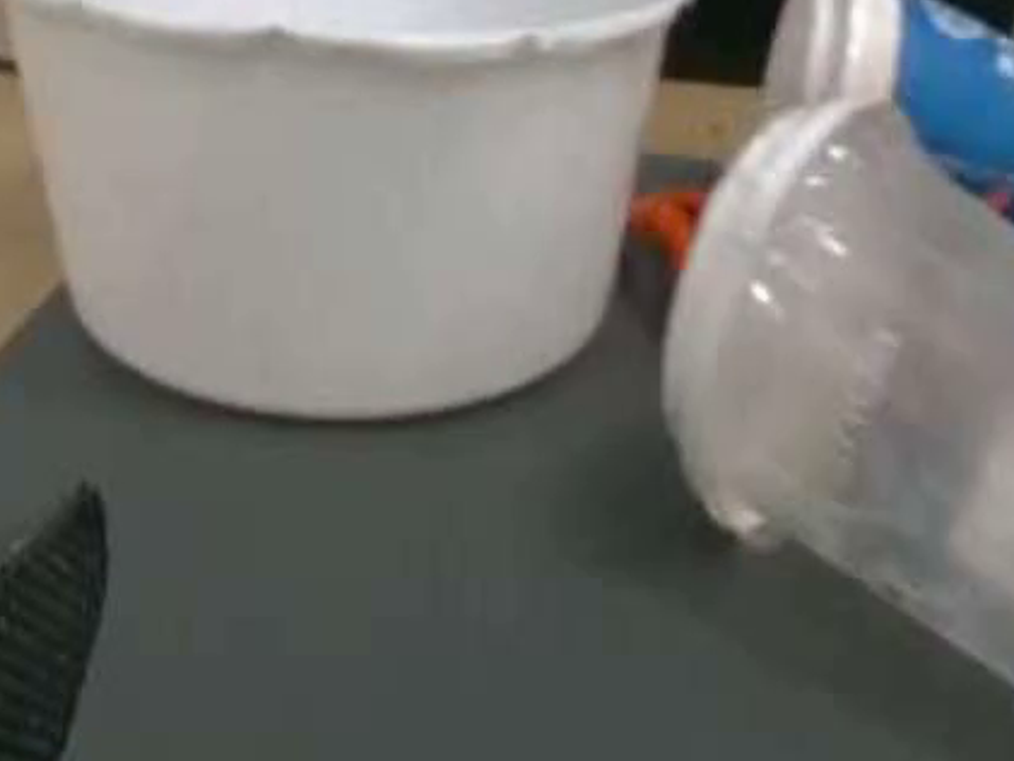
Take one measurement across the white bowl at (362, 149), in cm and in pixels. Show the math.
True span ≈ 17.5 cm
Edges: (34, 140), (633, 157)
Apparent span = √((633 − 34)² + (157 − 140)²) = 599 px
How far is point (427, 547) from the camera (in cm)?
29.5
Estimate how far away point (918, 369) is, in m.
0.243
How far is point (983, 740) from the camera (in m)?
0.251
